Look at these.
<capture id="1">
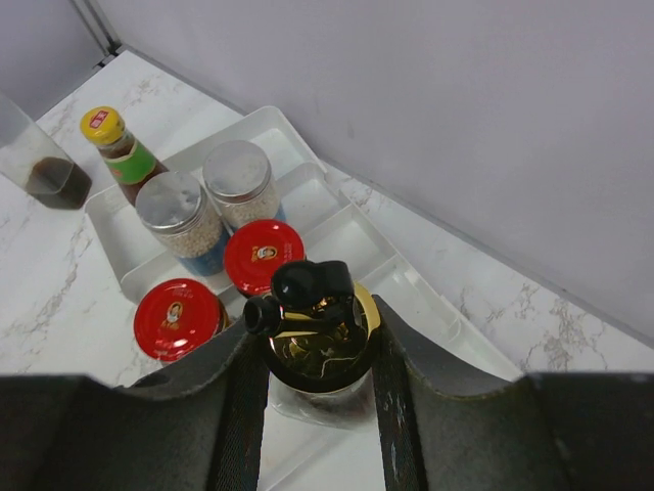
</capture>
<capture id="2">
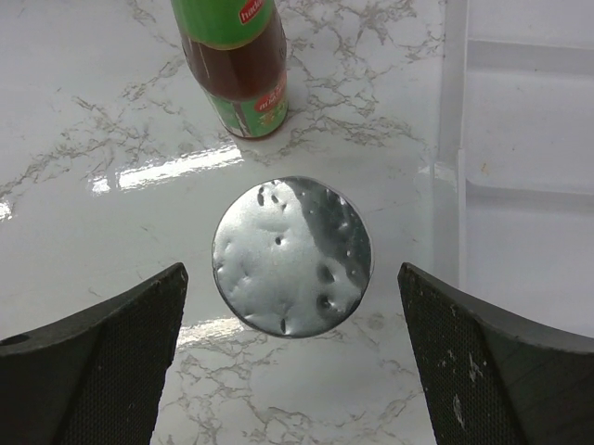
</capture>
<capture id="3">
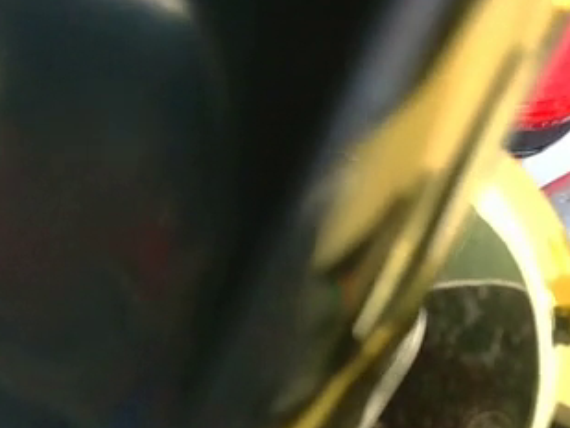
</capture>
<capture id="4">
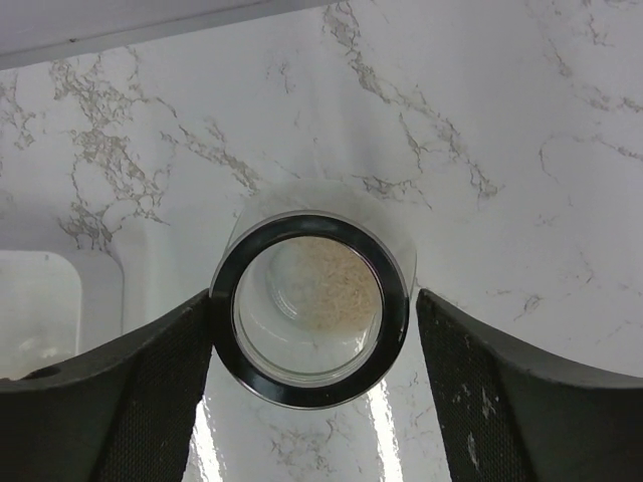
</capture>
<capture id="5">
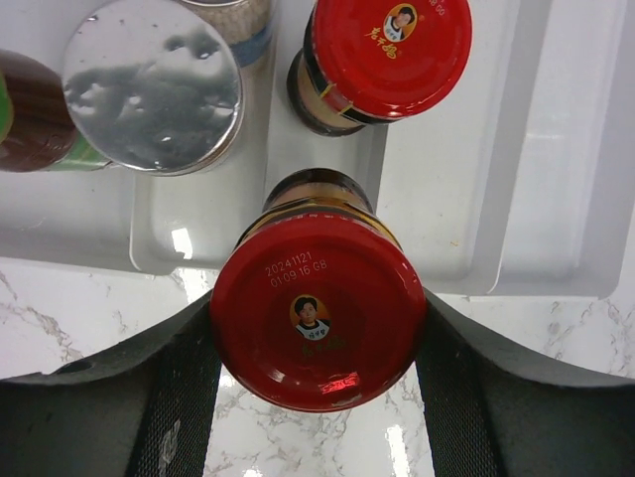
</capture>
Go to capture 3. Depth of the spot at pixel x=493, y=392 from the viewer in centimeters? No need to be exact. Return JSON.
{"estimate_cm": 5}

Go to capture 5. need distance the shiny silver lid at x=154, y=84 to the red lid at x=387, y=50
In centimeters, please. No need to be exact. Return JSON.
{"estimate_cm": 9}

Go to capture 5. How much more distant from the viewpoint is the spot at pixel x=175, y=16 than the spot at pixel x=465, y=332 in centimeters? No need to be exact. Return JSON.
{"estimate_cm": 3}

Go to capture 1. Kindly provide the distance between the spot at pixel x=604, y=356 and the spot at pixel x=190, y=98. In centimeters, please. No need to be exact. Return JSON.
{"estimate_cm": 62}

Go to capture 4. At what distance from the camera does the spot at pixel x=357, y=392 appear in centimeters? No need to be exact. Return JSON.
{"estimate_cm": 13}

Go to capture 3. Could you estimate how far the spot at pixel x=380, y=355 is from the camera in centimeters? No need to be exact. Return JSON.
{"estimate_cm": 5}

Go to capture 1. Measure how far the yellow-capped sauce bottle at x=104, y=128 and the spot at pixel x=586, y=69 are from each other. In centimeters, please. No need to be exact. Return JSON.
{"estimate_cm": 36}

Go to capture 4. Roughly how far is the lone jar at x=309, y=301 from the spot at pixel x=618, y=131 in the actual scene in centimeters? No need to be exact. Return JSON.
{"estimate_cm": 21}

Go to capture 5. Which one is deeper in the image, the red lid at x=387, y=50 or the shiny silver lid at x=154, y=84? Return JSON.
{"estimate": "red lid"}

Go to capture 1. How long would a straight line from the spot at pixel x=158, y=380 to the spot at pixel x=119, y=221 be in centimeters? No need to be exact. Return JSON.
{"estimate_cm": 49}

